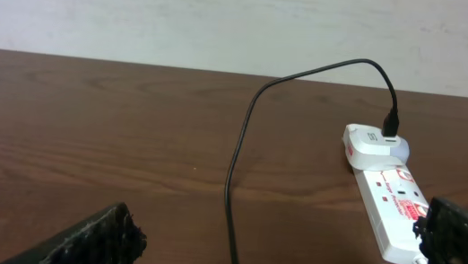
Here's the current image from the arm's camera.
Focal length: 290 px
How far to go forward till I'm level with the socket at (393,204) in cm?
16.6
How far apart sideways are the gripper tips and the socket at (393,204), and in what direction in cm?
12.3 to the right
